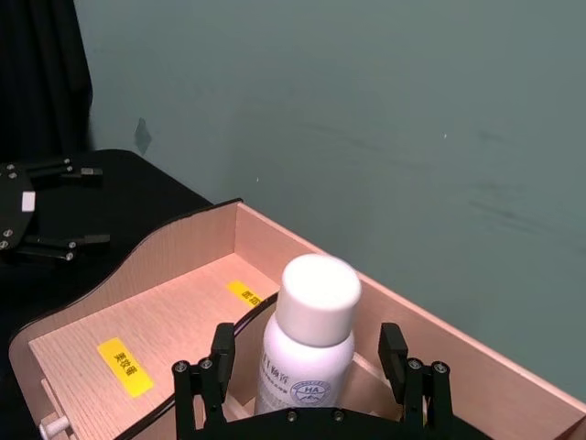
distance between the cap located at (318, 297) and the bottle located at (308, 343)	2.2 cm.
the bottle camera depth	15.2 cm.
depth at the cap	14.7 cm.
